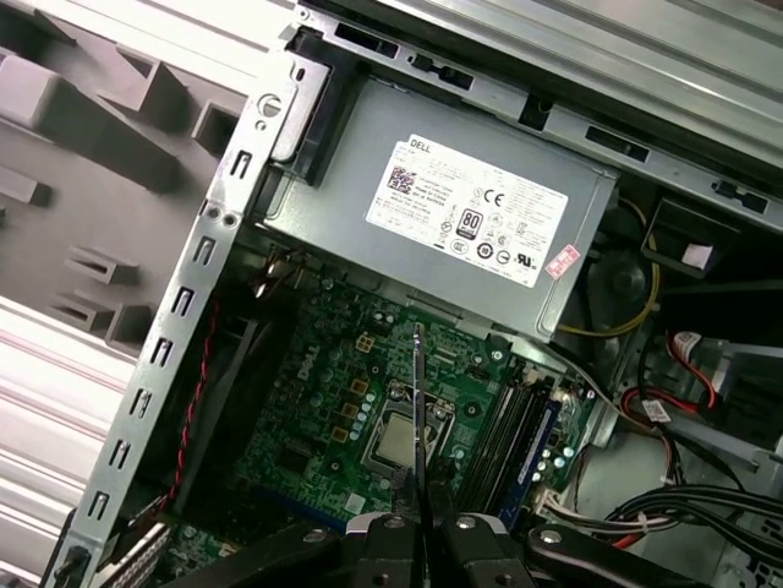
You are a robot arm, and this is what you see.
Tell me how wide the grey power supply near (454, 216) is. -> 7.9 centimeters
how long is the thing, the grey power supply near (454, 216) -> 11.5 centimeters
